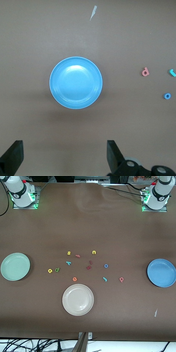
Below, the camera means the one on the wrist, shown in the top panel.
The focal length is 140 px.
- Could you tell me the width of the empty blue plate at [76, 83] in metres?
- 0.199 meters
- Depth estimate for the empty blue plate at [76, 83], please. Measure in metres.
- 0.552 meters
